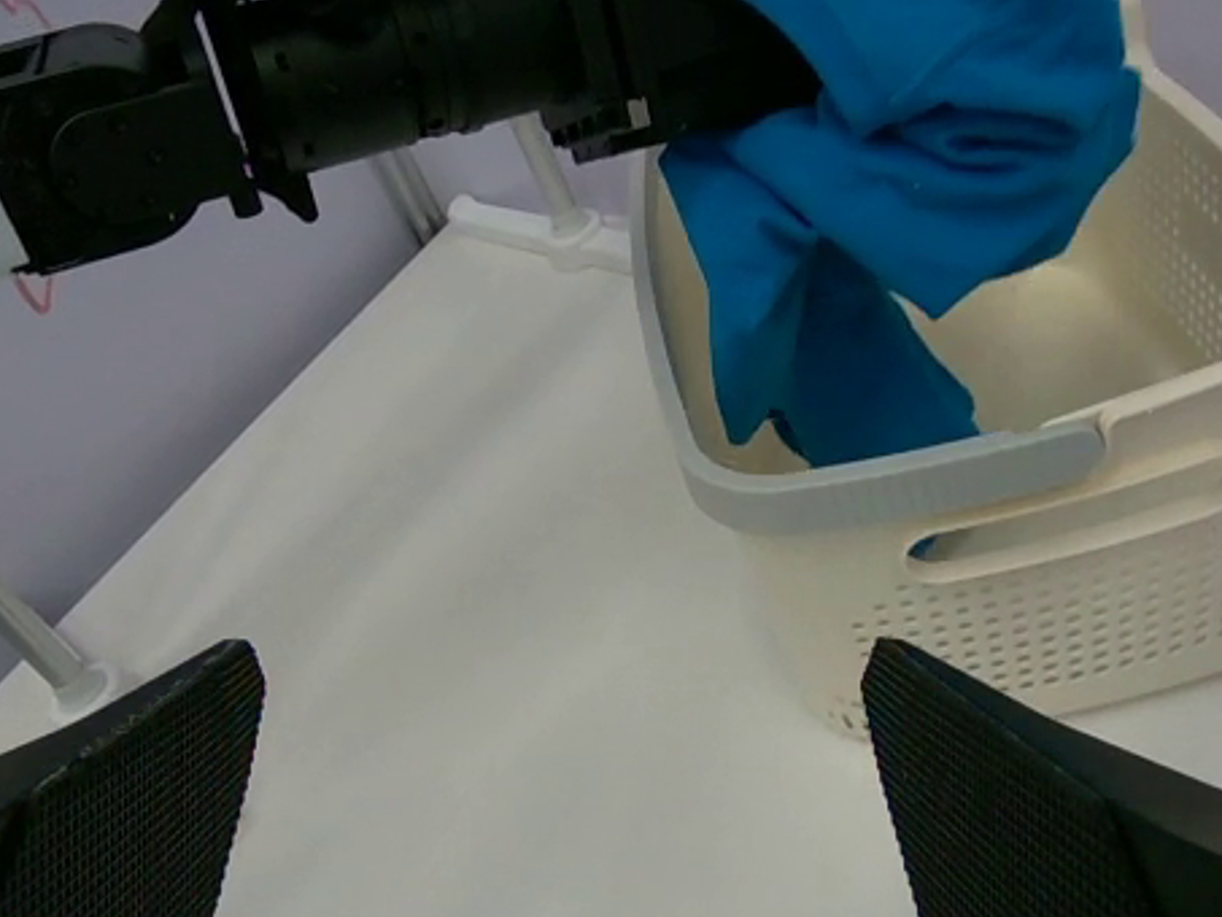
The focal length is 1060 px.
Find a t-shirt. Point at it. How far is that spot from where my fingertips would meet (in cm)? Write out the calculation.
Where the fingertips would meet: pixel (556, 667), depth ≈ 14.9 cm
T-shirt: pixel (910, 114), depth ≈ 33.7 cm
Forward = object depth − fingertip depth = 33.7 − 14.9 = 18.8 cm
Right of the fingertips ≈ 11.1 cm
Down from the fingertips ≈ -15.3 cm
Total distance = √(forward² + right² + down²) = √(18.8² + 11.1² + (-15.3)²) = 26.7 cm
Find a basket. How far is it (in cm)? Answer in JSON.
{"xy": [1099, 546], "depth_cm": 38.1}
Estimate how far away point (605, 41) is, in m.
0.346
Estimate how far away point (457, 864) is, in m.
0.546
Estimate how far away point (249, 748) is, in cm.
14.4
